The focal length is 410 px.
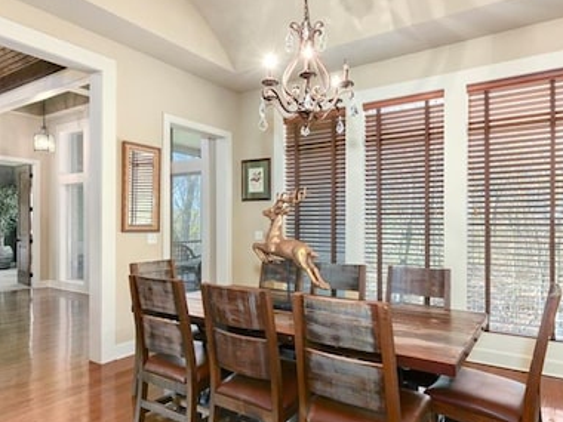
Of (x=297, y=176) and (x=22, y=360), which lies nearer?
(x=22, y=360)

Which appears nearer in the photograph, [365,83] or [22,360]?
[22,360]

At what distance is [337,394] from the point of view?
157 centimetres

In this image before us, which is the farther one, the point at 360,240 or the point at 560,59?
the point at 360,240

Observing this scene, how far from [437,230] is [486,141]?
0.88 metres

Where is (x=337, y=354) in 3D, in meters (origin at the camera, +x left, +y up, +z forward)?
(-0.23, -0.61, 1.67)

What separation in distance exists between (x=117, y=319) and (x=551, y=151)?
411cm

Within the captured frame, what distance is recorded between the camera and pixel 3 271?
385 inches

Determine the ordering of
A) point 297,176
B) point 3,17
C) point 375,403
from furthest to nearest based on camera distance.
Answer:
point 297,176
point 3,17
point 375,403

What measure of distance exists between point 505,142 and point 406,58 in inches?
50.1

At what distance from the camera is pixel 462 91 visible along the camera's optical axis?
3843 millimetres

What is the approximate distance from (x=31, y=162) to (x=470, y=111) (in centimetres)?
769

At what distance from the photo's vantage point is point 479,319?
2242 millimetres

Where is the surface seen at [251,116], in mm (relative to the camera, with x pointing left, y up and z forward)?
(374, 1152, 5253)

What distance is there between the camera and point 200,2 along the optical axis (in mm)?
4223

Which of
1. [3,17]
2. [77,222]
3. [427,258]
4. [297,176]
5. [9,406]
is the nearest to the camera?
[9,406]

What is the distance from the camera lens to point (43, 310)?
5971 mm

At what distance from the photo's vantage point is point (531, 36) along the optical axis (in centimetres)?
361

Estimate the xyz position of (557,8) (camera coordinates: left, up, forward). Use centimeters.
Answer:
(-215, 156, 335)

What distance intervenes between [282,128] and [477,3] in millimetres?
2275

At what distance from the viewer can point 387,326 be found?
1402 mm

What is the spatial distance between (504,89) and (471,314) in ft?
7.43

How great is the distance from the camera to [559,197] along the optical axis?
3.38 meters
